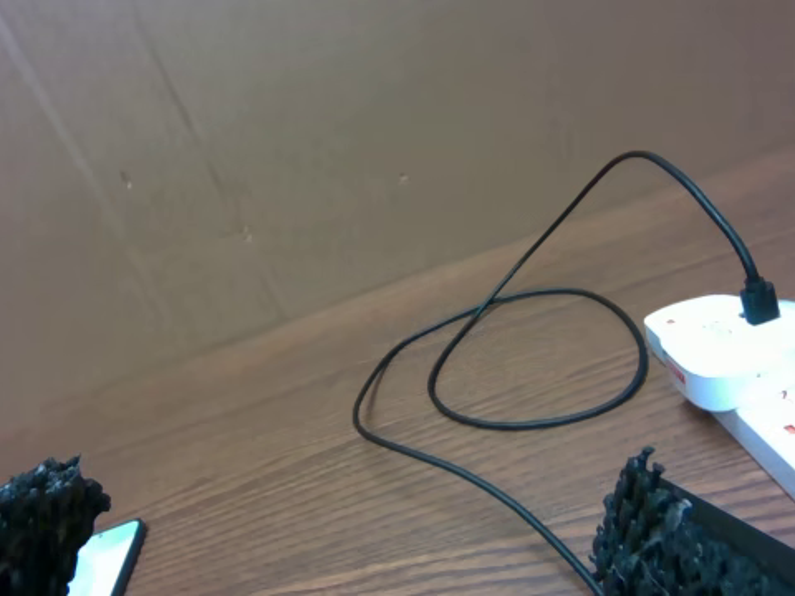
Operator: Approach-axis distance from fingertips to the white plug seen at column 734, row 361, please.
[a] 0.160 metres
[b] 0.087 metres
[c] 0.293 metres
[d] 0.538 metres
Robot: a
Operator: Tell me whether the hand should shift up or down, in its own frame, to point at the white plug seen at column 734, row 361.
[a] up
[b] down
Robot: b
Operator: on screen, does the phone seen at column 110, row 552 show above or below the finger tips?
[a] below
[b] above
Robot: a
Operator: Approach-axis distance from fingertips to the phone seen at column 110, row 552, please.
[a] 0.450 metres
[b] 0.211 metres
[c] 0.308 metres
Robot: b
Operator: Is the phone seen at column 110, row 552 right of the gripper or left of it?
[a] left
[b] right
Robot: a
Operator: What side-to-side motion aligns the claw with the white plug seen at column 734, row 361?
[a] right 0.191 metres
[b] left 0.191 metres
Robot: a
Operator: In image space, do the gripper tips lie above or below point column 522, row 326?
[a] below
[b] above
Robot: a
